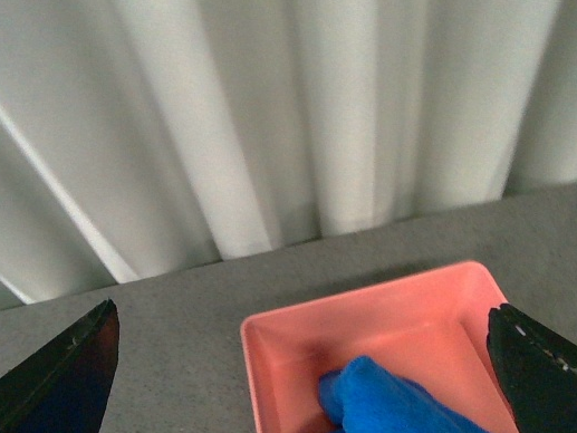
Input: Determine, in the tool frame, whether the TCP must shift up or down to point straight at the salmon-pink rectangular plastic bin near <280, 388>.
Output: down
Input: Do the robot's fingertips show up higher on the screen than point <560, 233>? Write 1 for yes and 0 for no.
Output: 0
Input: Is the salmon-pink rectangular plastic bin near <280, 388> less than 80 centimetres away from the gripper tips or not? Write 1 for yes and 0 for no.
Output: 1
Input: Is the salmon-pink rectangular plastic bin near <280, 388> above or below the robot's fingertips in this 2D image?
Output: below
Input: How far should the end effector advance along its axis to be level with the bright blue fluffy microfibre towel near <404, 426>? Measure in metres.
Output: 0.12
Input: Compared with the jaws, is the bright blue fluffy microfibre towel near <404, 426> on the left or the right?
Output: right
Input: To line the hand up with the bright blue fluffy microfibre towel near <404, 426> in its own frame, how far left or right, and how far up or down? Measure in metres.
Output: right: 0.10; down: 0.22
